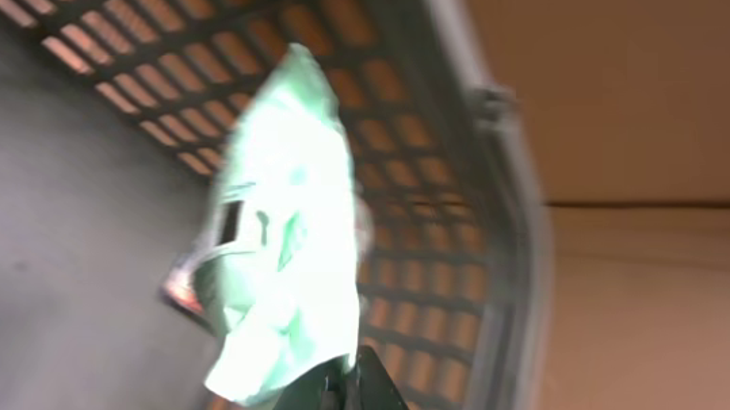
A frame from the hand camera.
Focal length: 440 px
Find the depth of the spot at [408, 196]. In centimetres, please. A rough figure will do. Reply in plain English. Somewhere near 29 centimeters.
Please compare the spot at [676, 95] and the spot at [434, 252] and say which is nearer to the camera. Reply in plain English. The spot at [434, 252], by the look of it.
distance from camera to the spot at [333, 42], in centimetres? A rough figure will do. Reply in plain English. Somewhere near 20 centimeters.
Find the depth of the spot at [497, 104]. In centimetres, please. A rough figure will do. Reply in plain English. Somewhere near 21 centimeters.
